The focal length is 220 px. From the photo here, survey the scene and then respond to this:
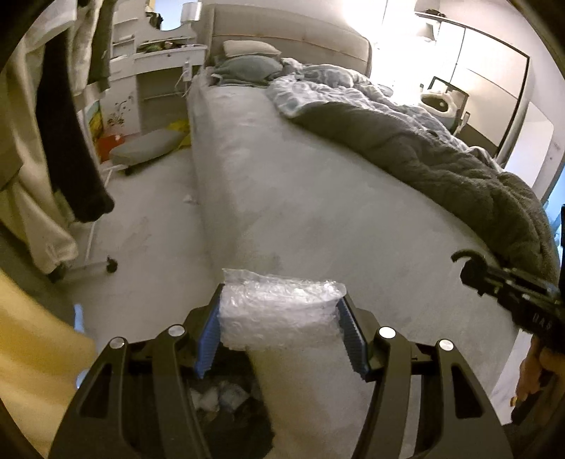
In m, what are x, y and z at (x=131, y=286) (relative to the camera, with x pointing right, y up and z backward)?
(-0.499, -0.175, -0.587)

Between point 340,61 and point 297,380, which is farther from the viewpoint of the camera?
point 340,61

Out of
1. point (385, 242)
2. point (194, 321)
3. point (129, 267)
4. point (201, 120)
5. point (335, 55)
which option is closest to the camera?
point (194, 321)

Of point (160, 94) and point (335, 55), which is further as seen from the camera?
point (335, 55)

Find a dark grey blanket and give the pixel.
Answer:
(441, 165)

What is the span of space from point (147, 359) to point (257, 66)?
1272 mm

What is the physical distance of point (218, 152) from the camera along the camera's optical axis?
1.474 feet

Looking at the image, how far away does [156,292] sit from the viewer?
1.966 ft

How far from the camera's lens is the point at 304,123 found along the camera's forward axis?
19.32 inches

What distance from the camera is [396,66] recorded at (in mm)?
1593

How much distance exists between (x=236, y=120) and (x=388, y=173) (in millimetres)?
402

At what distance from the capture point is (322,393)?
155mm

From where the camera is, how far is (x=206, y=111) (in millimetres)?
699

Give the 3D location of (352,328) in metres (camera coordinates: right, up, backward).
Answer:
(0.031, -0.041, -0.083)

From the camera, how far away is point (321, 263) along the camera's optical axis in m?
0.237

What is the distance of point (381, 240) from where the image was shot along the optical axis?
270 millimetres

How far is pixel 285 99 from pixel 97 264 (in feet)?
2.873

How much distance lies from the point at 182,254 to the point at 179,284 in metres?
0.119

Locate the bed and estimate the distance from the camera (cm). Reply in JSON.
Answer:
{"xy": [317, 211], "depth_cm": 29.4}
